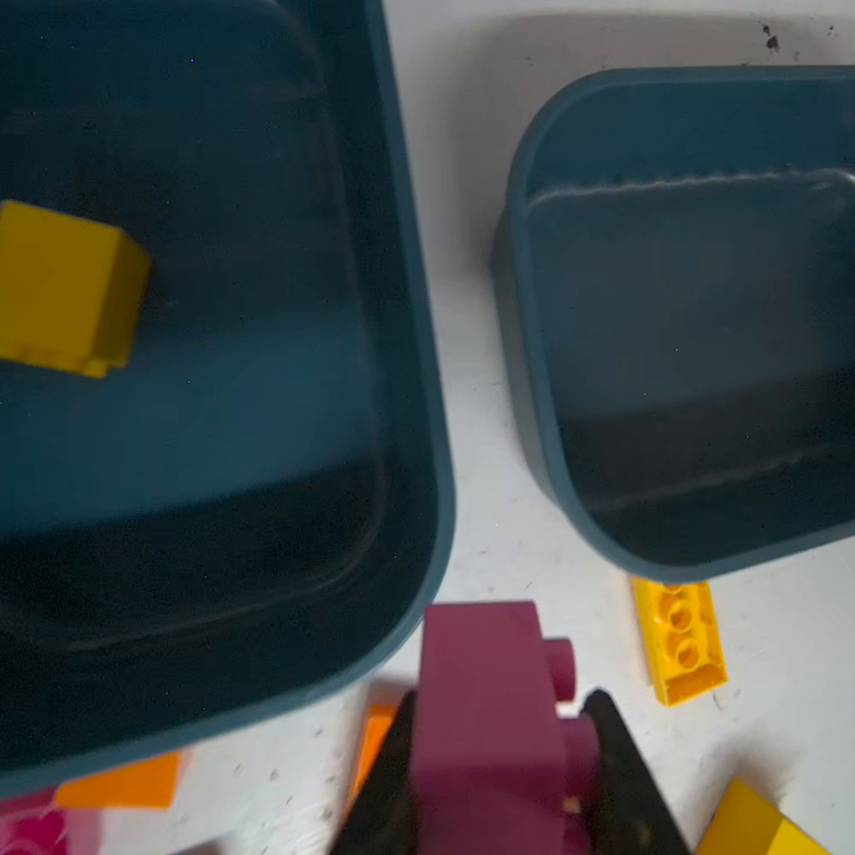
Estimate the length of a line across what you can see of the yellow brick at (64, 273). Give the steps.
Physical size ≈ 4.4 cm
Edges: (41, 366), (79, 218)
Apparent size = √((79 − 41)² + (366 − 218)²) = 153 px
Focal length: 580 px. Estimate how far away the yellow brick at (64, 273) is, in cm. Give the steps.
Depth = focal length × physical size / apparent size = 580 × 4.4 / 153 = 16.7 cm
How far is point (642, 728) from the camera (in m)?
0.254
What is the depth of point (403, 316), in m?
0.181
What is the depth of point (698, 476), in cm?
26.5
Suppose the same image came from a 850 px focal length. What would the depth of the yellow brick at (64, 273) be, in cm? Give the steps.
Depth = focal length × physical size / apparent size = 850 × 4.4 / 153 = 24.4 cm
